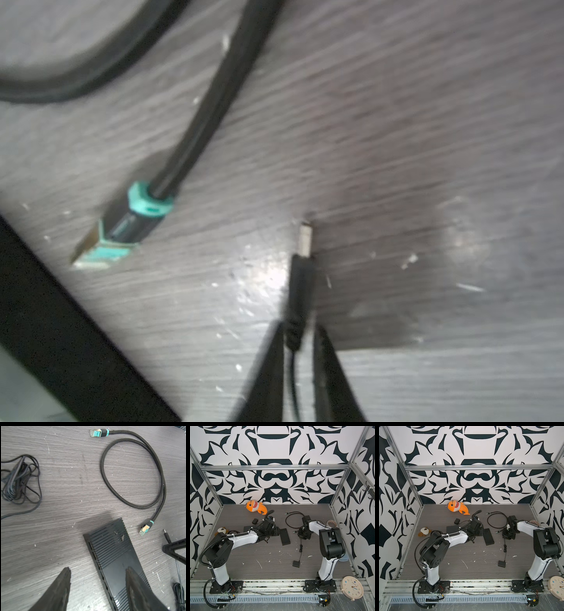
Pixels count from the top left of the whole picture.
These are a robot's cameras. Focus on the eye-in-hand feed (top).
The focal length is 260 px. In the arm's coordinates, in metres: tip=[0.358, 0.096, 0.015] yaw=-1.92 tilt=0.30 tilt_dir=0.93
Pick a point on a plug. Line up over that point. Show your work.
Plug: at (303, 275)
Going straight down, the gripper lands at: (302, 334)
Gap right in the picture ≈ 0.003 m
Gap up in the picture ≈ 0.031 m
Picture right, in the arm's axes = (cos(yaw), sin(yaw)) = (cos(-1.92), sin(-1.92)) = (-0.342, -0.940)
Picture up, in the arm's axes = (-sin(yaw), cos(yaw)) = (0.940, -0.342)
Move = gap right × picture right + gap up × picture up = 0.003 × (-0.342, -0.940) + 0.031 × (0.940, -0.342) = (0.028, -0.013) m
Target = tip + move = (0.358, 0.096) + (0.028, -0.013) = (0.386, 0.083) m
Length of the move = √(0.028² + (-0.013)²) = 0.031 m
Already lined up (within 0.02 m)? 0.031 ≥ 0.02, so no
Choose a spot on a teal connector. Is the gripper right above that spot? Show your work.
Teal connector: at (118, 230)
Going straight down, the gripper lands at: (302, 334)
Gap right in the picture ≈ -0.055 m
Gap up in the picture ≈ 0.042 m
Picture right, in the arm's axes = (cos(yaw), sin(yaw)) = (cos(-1.92), sin(-1.92)) = (-0.342, -0.940)
Picture up, in the arm's axes = (-sin(yaw), cos(yaw)) = (0.940, -0.342)
Move = gap right × picture right + gap up × picture up = -0.055 × (-0.342, -0.940) + 0.042 × (0.940, -0.342) = (0.058, 0.037) m
Target = tip + move = (0.358, 0.096) + (0.058, 0.037) = (0.416, 0.133) m
Length of the move = √(0.058² + 0.037²) = 0.069 m
Lined up (within 0.02 m)? 0.069 ≥ 0.02, so no
